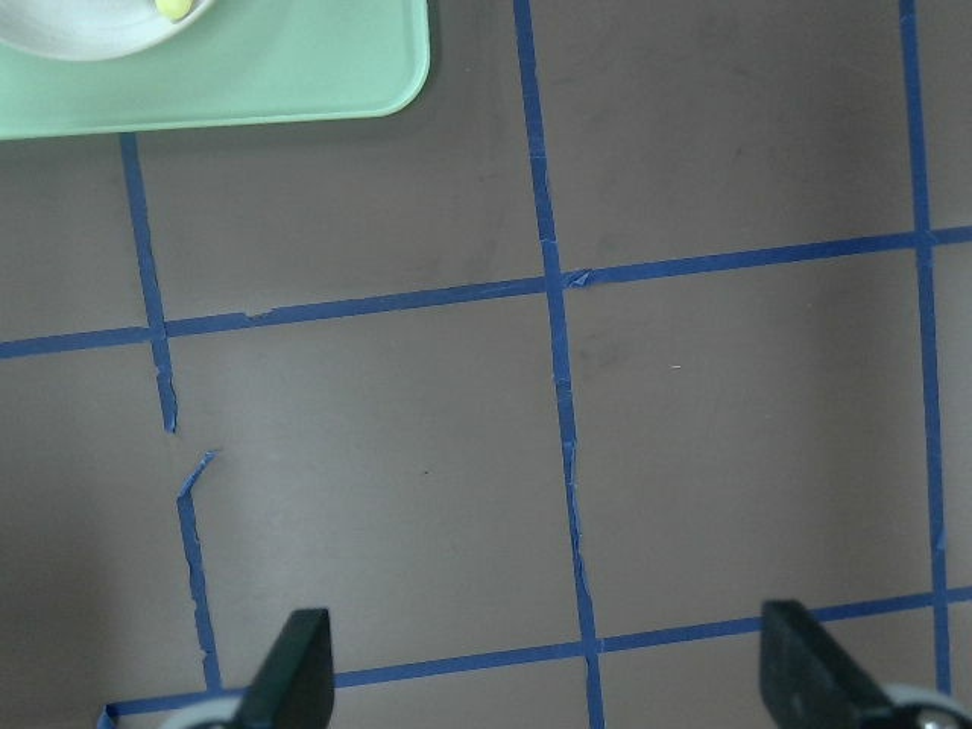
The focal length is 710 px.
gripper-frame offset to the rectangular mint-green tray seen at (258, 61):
15.0 cm to the left; 21.0 cm up; 27.6 cm forward
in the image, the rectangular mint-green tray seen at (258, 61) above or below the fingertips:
above
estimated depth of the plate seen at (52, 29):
40.6 cm
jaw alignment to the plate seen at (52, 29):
26.8 cm to the left; 22.7 cm up
